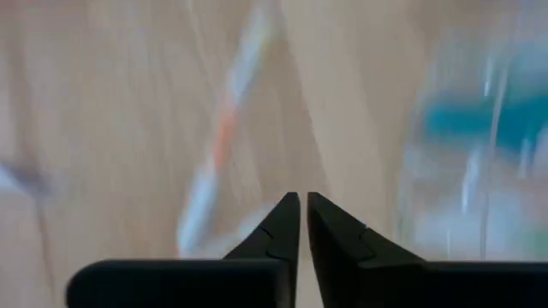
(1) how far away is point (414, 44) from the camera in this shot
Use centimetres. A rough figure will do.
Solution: 23 centimetres.
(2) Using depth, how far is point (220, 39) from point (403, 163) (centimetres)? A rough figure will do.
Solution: 17 centimetres.
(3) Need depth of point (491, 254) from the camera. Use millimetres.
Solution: 213 millimetres.
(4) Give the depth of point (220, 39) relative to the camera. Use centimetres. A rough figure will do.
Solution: 21 centimetres.
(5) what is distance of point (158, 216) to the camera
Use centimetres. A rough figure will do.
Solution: 19 centimetres.
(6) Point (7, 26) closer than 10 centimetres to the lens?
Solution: No.
